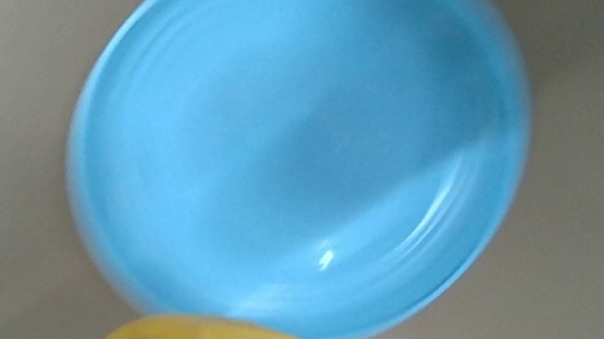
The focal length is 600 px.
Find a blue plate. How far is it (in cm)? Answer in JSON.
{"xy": [301, 130], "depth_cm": 27.7}
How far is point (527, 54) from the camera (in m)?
0.269
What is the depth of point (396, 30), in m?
0.256
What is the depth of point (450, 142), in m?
0.278
